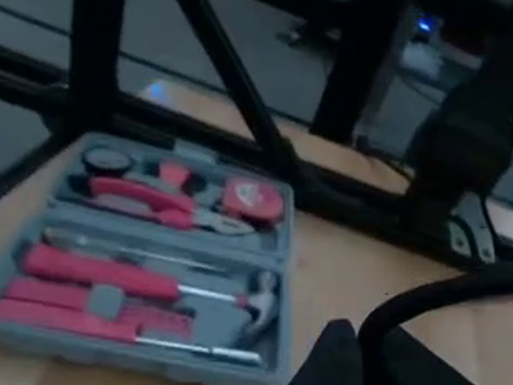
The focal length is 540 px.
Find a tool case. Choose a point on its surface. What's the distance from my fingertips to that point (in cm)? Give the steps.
Where the fingertips would meet: pixel (365, 343), depth: about 10.9 cm
Tool case: pixel (135, 284), depth: about 38.6 cm
Forward = object depth - fingertip depth = 38.6 - 10.9 = 27.7 cm
Right of the fingertips: about -13.7 cm
Down from the fingertips: about 0.5 cm
Distance = sqrt(forward^2 + right^2 + down^2) = sqrt(27.7^2 + (-13.7)^2 + 0.5^2) = 30.9 cm
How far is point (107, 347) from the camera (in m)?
0.334
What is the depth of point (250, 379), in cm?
35.2
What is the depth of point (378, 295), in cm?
49.9
